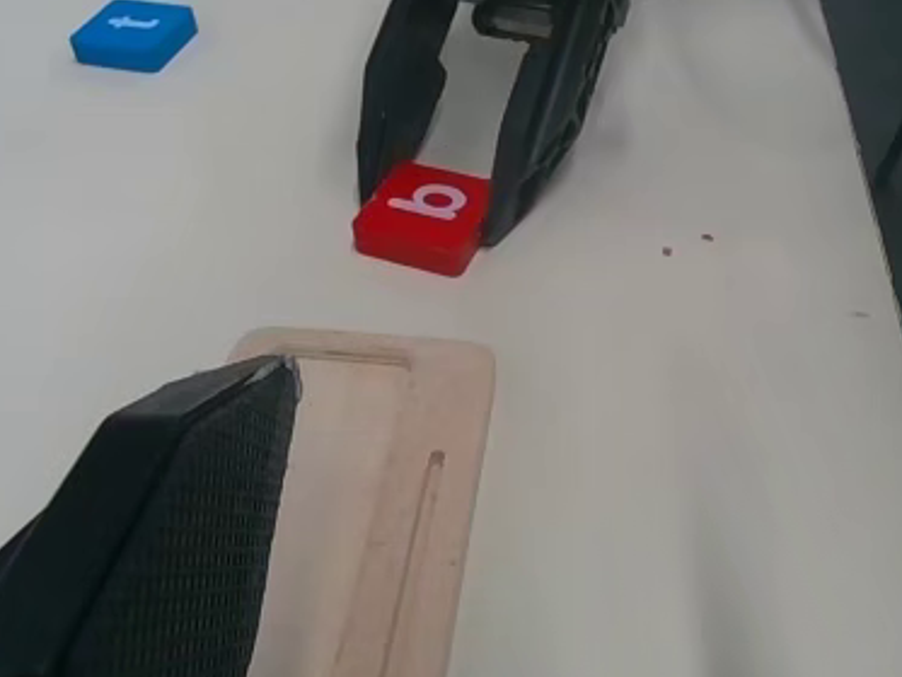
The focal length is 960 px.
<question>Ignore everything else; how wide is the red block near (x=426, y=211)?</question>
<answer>Side to side, the width of the red block near (x=426, y=211) is about 0.032 meters.</answer>
